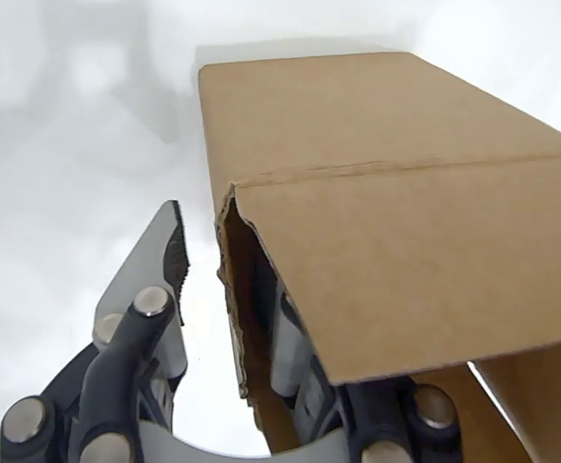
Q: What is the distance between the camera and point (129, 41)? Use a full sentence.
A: In this image, the depth of point (129, 41) is roughly 0.122 metres.
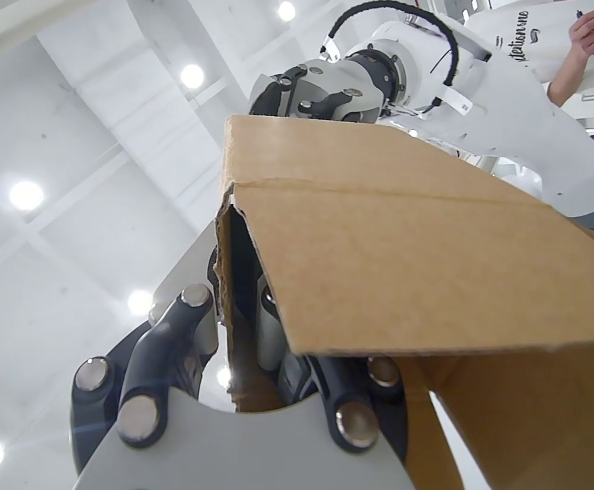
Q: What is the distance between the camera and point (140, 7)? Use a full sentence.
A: In this image, the depth of point (140, 7) is roughly 4.798 metres.
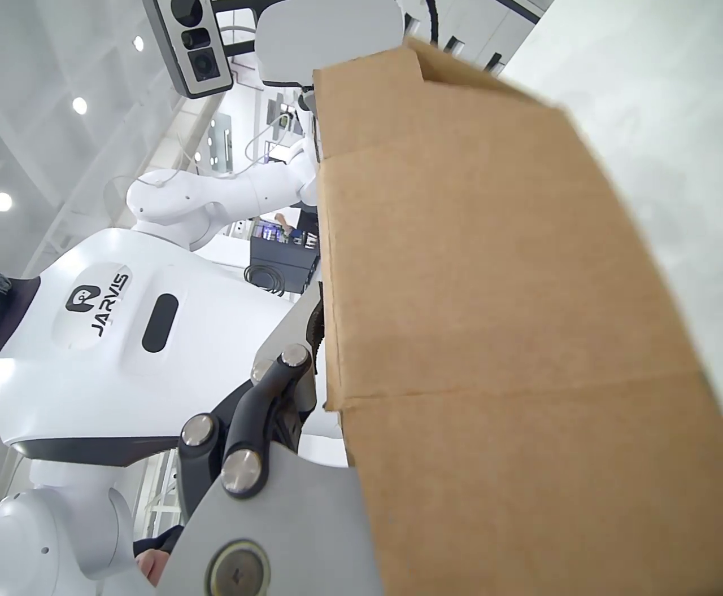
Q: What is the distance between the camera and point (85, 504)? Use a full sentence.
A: In this image, the depth of point (85, 504) is roughly 0.276 metres.
